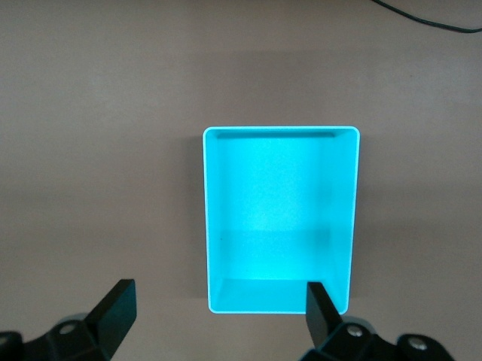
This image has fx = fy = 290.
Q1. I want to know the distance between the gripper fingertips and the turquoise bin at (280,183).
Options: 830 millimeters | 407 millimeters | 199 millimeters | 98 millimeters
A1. 407 millimeters

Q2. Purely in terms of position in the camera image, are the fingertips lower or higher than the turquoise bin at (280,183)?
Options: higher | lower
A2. lower

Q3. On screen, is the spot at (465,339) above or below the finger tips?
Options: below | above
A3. below

